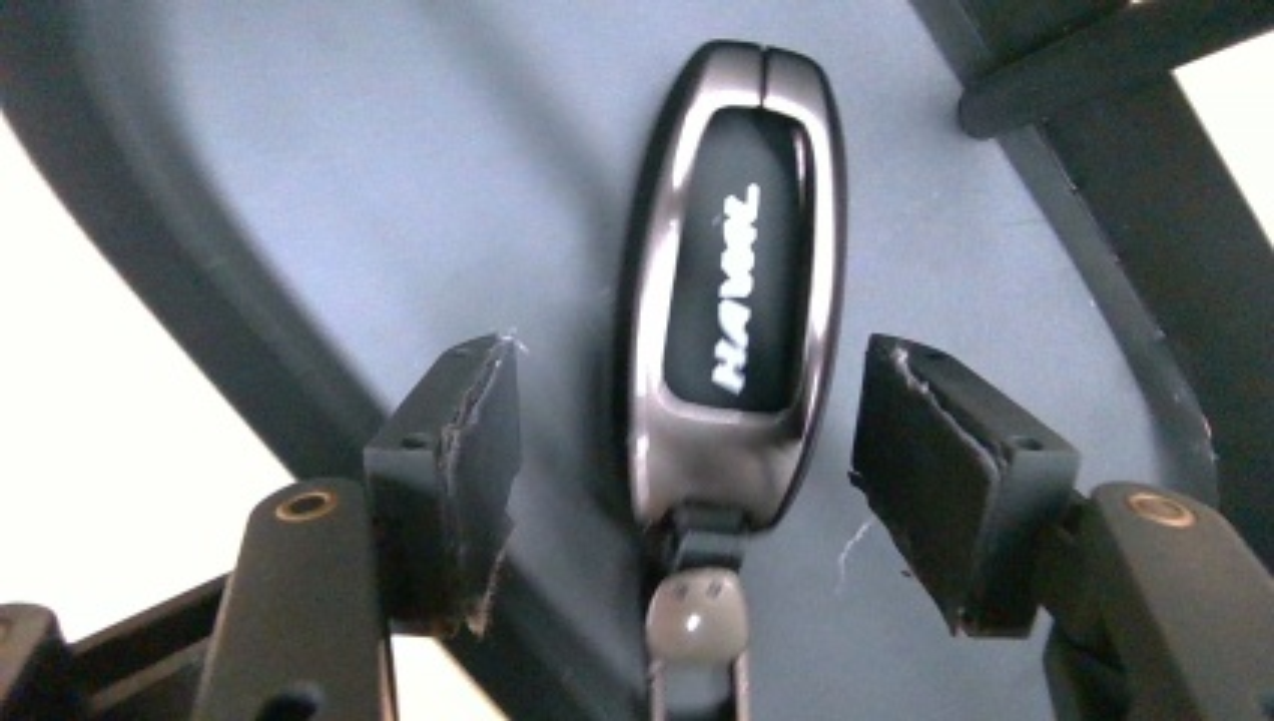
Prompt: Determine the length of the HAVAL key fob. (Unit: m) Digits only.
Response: 0.088

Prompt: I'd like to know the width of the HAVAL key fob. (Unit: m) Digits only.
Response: 0.038

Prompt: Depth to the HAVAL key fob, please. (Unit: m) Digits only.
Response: 0.124

